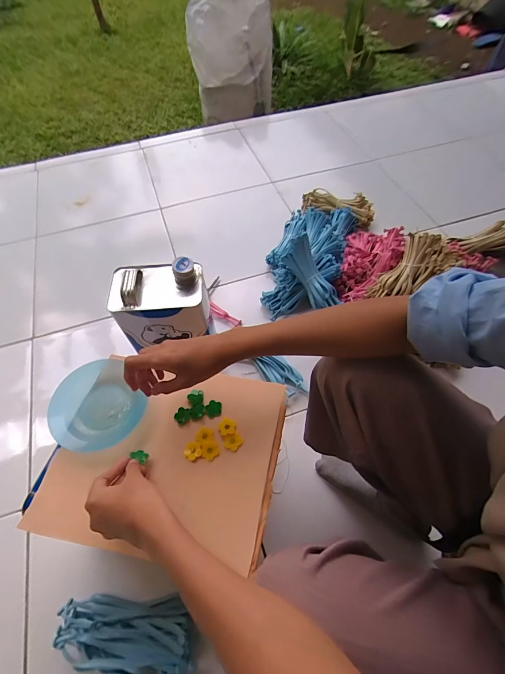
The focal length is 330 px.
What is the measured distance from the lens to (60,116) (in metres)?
1.819

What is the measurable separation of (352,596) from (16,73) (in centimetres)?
298.8

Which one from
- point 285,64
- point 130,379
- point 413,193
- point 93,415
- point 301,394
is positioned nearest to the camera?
point 130,379

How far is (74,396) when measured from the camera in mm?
452

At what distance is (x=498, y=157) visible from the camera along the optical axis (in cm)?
125.1

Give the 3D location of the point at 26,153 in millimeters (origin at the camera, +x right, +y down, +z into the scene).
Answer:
(-1143, -928, 1655)

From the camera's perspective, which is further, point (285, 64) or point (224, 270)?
point (285, 64)

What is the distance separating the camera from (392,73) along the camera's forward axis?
2.122 meters

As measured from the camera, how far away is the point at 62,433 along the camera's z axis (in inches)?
16.75

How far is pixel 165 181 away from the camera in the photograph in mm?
1333

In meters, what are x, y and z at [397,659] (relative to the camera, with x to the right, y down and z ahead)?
(0.112, 0.249, 0.252)

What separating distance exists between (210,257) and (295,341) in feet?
3.139

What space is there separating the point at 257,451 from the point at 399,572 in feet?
0.629

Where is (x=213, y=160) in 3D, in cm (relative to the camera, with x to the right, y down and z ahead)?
(-15.7, -70.4, 130.3)

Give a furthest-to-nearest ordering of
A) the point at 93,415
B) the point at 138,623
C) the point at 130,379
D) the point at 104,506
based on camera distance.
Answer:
the point at 138,623, the point at 93,415, the point at 130,379, the point at 104,506

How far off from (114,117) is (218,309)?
5.619ft

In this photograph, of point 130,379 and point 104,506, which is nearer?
point 104,506

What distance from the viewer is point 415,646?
263 millimetres

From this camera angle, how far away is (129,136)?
69.51 inches

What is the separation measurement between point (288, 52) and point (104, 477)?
2446 mm

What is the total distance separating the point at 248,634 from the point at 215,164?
142.3 cm

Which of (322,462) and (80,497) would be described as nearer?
(80,497)

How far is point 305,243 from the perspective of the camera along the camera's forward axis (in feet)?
2.489
